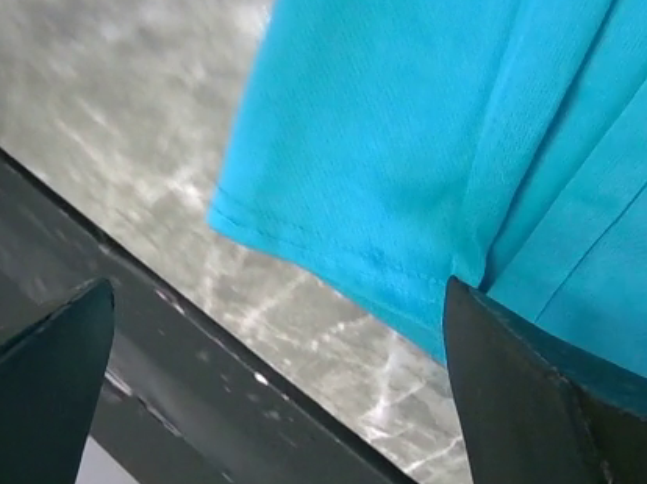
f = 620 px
Q: Give the depth of the cloth near (x=514, y=91) relative to the camera.
A: 258mm
B: 122mm
C: 177mm
A: C: 177mm
Q: Could you tell me how far to the left or right the cloth near (x=514, y=91) is from the fingers?
A: right by 68mm
B: left by 68mm
A: A: right by 68mm
